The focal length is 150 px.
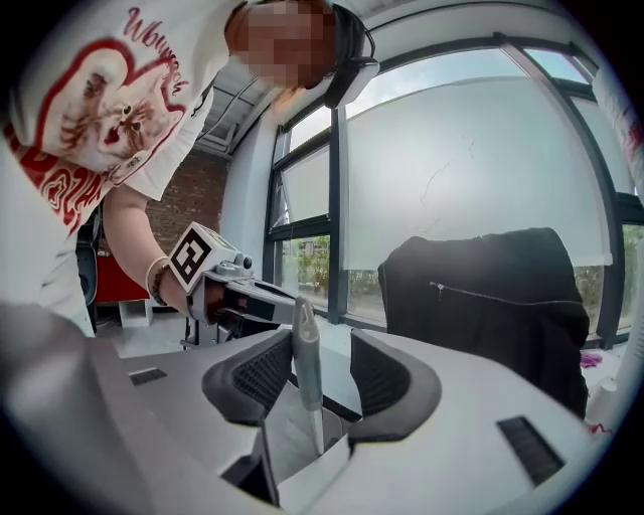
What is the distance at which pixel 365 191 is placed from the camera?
946 millimetres

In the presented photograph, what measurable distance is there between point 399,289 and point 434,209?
629 mm

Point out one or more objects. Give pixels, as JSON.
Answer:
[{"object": "handle", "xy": [306, 352]}, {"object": "black jacket", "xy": [484, 302]}]

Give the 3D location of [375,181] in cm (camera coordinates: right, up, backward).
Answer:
(34.4, 46.5, -90.3)

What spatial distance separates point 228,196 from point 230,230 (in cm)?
59.6

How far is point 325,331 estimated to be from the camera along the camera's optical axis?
0.831m

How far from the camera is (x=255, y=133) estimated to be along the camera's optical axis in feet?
4.997

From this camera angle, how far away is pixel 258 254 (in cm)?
152.9

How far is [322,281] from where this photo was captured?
3.787 ft

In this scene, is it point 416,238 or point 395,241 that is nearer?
point 416,238

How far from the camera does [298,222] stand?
1.283 m

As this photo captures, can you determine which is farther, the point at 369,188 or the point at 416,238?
the point at 369,188

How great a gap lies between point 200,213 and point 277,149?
144.1 centimetres

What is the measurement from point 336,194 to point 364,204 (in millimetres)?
213

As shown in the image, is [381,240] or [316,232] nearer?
[381,240]

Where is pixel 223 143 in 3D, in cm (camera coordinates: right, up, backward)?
(-147.7, 164.9, -174.5)

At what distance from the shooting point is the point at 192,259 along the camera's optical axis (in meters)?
0.133

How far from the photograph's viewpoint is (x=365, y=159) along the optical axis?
3.099ft
